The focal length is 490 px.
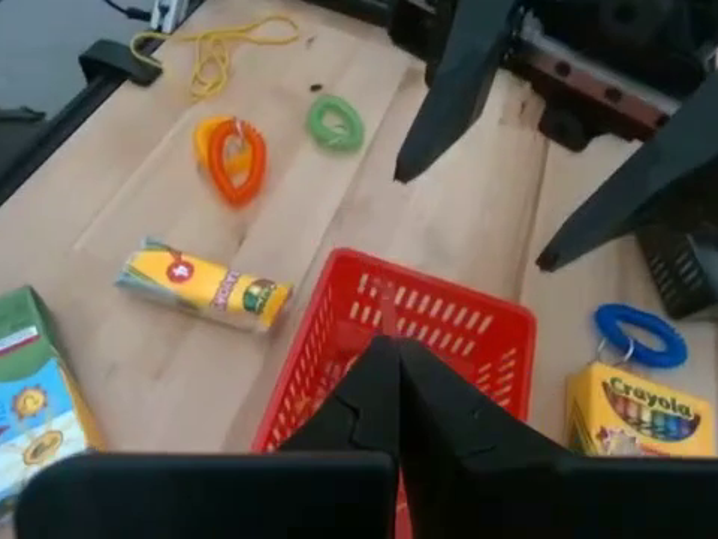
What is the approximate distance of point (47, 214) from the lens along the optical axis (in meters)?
0.31

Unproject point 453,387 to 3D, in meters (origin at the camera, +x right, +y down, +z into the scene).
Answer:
(0.015, 0.019, 0.079)

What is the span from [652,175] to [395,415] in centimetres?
11.9

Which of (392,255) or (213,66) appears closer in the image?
(392,255)

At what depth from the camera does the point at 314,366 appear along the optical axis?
26.2 cm

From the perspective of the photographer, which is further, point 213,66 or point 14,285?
point 213,66

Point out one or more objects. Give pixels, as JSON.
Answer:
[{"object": "blue band", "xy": [639, 333]}]

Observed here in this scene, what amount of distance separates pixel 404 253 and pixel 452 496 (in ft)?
0.90

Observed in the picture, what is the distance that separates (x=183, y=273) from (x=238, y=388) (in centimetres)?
7.1

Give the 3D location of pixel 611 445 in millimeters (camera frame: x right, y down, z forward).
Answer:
(133, 93, 257)

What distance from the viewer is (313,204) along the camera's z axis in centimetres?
34.4

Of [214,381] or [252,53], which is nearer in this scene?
[214,381]

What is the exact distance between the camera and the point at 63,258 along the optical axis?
0.965ft

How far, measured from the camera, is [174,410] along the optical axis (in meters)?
0.26

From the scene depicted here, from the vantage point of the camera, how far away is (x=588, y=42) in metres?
0.17

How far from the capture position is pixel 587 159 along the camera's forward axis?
411 millimetres

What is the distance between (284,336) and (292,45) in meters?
0.28

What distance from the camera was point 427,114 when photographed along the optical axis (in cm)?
15.8
